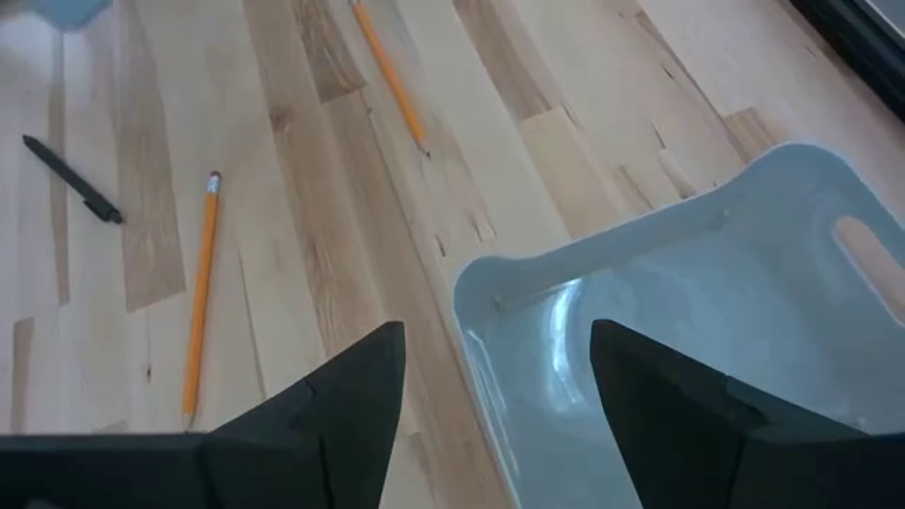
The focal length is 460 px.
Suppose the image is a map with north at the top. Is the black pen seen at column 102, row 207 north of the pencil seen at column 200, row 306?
yes
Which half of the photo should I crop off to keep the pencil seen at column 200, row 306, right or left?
right
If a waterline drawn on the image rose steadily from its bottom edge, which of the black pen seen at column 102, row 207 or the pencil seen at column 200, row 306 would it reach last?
the black pen
